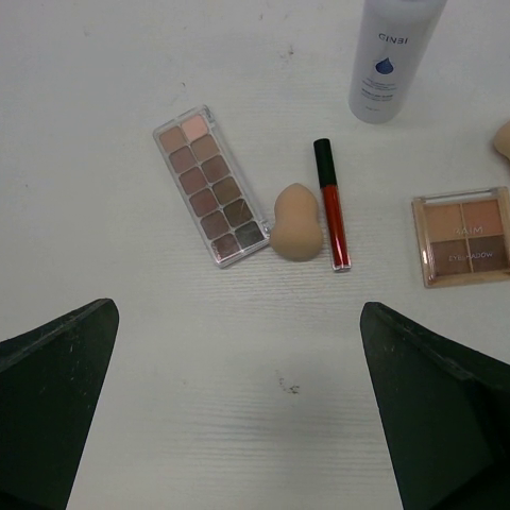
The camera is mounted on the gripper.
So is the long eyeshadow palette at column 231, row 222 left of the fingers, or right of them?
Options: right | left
left
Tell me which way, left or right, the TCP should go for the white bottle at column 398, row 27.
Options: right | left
right
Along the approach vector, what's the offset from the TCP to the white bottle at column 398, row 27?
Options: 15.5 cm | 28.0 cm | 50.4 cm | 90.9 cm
15.5 cm
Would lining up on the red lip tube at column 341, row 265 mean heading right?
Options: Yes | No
Yes
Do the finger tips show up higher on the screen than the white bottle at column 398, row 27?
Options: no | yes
no
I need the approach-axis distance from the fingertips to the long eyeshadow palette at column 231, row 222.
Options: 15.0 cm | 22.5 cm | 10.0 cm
15.0 cm
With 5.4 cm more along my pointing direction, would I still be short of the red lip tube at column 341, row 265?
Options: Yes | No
Yes
